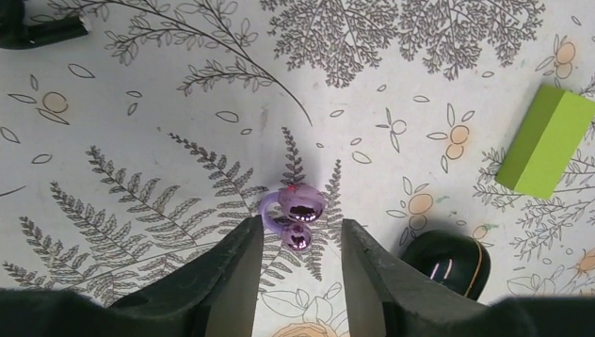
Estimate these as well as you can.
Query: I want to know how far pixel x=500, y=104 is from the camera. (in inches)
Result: Approx. 7.2 inches
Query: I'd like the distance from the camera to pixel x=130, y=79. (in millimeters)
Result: Approx. 143 millimeters
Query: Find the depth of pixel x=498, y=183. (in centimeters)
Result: Approx. 19.6 centimeters
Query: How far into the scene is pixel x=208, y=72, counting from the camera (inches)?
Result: Approx. 5.8 inches
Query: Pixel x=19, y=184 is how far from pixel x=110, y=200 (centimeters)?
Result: Approx. 3.1 centimeters
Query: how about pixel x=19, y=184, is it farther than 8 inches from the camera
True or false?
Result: False
